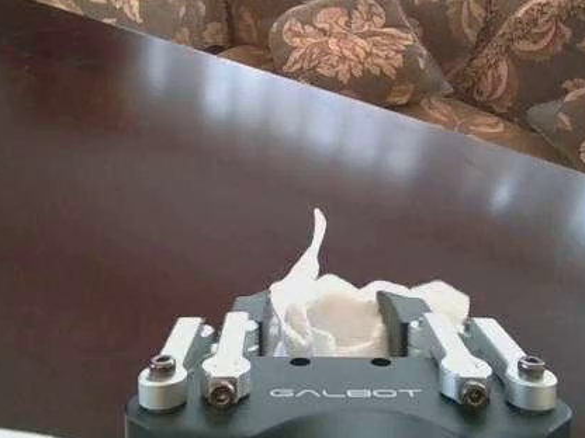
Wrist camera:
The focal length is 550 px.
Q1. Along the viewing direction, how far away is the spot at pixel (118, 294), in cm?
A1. Close to 23.3 cm.

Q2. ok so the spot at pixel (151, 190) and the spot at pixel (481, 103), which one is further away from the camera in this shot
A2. The spot at pixel (481, 103) is the farther one.

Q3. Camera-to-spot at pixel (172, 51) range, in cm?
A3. It's roughly 42.0 cm from the lens.

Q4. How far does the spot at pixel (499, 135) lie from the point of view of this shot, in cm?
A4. That's 115.9 cm.

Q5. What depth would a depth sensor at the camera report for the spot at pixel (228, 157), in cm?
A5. The spot at pixel (228, 157) sits about 31.8 cm away.

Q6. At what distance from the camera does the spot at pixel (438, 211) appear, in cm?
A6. It's roughly 30.6 cm from the lens.

